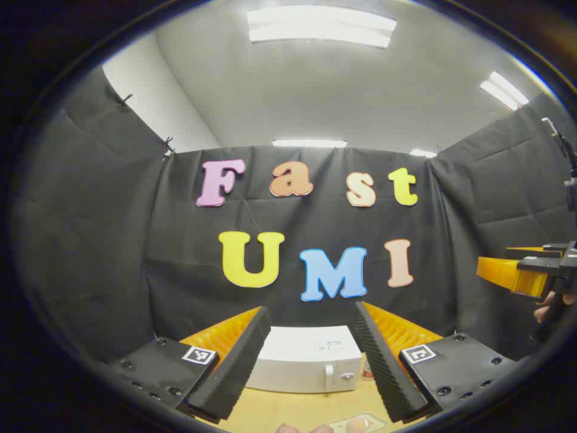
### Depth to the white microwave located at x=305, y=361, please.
Relative to the camera, the white microwave located at x=305, y=361 sits at a depth of 0.442 meters.

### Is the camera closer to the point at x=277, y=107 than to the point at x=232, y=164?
No

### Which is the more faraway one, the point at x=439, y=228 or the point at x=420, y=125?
Out of the point at x=439, y=228 and the point at x=420, y=125, the one further from the camera is the point at x=420, y=125.

